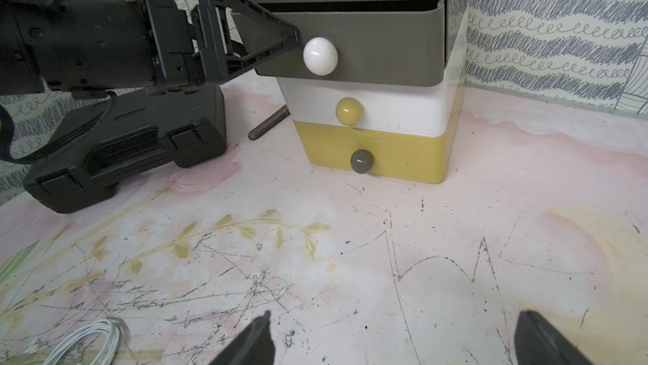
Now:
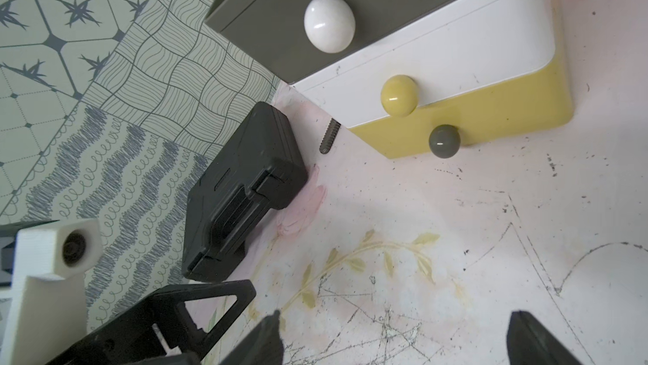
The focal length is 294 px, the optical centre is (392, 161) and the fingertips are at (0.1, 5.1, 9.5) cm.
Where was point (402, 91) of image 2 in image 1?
[354, 109]
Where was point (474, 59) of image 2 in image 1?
[401, 116]
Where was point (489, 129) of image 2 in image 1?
[393, 167]
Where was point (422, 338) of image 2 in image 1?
[288, 296]
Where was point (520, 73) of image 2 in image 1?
[423, 134]
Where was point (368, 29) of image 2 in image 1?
[341, 73]
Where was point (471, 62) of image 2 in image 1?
[399, 116]
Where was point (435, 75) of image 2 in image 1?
[375, 112]
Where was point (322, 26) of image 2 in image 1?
[316, 55]
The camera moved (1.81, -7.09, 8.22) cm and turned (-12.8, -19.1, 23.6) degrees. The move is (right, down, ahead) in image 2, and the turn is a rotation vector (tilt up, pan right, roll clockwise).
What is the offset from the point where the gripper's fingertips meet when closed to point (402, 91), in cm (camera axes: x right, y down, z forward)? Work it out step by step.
Same point in image 1: (354, 109)
Lens distortion: small
With the camera's turn undone = (354, 109) rotated by (12.8, 19.1, -23.6) degrees = (418, 39)
Disparity in y = 39 - 91 = -52 px
Pixels from centre = 39 - 161 = -122 px
Depth = (focal length * move down - pixels from centre * move ahead) / disparity = (294 * (-7.09) - (-122) * 8.22) / (-52) = (-2084.46 - (-1002.84)) / (-52) = -1081.62 / (-52) = 20.8 cm
Right of the camera ~ 0.7 cm
Down from the camera ~ -4.6 cm
From the fingertips = (right, down, depth) - fingertips = (0.7, -4.6, 20.8) - (0.1, 5.1, 9.5) = (0.6, -9.7, 11.3) cm
Would closing now pinch that exact spot? no
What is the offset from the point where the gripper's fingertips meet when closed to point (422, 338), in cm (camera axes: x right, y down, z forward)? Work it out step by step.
Same point in image 1: (288, 296)
Lens distortion: small
With the camera's turn undone = (288, 296) rotated by (12.8, 19.1, -23.6) degrees = (434, 229)
Disparity in y = 229 - 338 = -109 px
Pixels from centre = 229 - 161 = 68 px
Depth = (focal length * move down - pixels from centre * move ahead) / disparity = (294 * (-7.09) - 68 * 8.22) / (-109) = (-2084.46 - 558.96) / (-109) = -2643.42 / (-109) = 24.3 cm
Right of the camera ~ 2.4 cm
Down from the camera ~ 13.7 cm
From the fingertips = (right, down, depth) - fingertips = (2.4, 13.7, 24.3) - (0.1, 5.1, 9.5) = (2.3, 8.6, 14.8) cm
Would closing now pinch that exact spot? no
